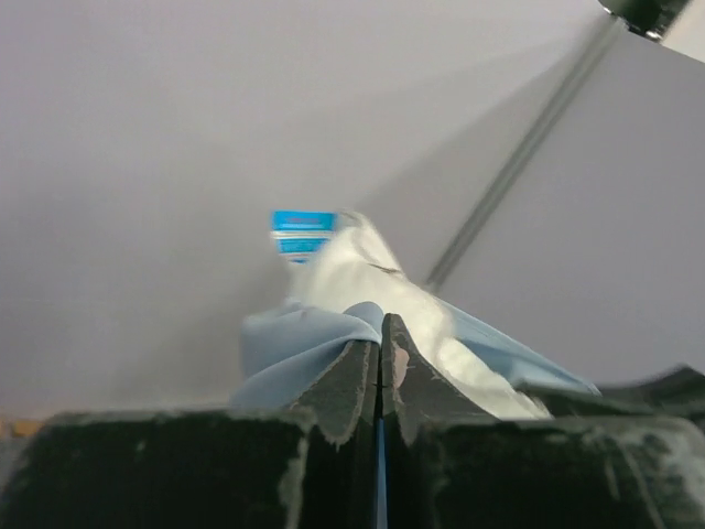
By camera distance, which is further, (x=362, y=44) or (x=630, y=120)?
(x=630, y=120)

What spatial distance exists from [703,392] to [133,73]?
1.944 ft

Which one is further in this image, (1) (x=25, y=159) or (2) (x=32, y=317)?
(2) (x=32, y=317)

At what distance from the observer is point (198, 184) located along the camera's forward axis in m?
0.652

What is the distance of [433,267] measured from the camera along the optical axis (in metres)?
1.023

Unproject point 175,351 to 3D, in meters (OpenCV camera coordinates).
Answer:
(-0.294, 0.145, 0.819)

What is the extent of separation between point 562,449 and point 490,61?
2.713 ft

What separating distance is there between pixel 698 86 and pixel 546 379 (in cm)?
68.4

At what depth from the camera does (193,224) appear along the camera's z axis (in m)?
0.686

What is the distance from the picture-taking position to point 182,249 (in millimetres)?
704

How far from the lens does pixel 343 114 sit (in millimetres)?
686

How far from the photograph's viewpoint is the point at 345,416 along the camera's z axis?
7.5 cm

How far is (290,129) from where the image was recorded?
663 millimetres

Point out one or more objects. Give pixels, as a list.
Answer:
- blue tag (302,228)

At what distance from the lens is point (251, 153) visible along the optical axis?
0.661m

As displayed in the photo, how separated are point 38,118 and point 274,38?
27.1 cm

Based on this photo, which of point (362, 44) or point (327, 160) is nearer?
point (362, 44)

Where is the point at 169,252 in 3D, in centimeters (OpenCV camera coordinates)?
(-26.0, -1.6, 69.7)
